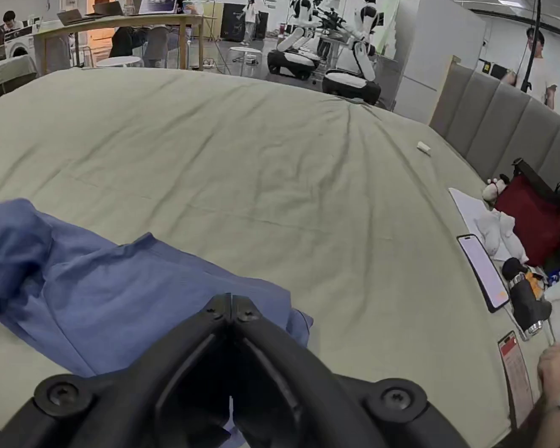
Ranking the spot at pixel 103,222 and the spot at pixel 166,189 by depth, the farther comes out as the spot at pixel 166,189.
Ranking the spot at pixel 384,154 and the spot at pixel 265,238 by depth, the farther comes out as the spot at pixel 384,154.
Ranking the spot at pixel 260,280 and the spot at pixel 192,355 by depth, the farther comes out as the spot at pixel 260,280.
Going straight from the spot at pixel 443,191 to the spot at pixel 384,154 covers 178 mm.
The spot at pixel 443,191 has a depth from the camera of 514 mm.
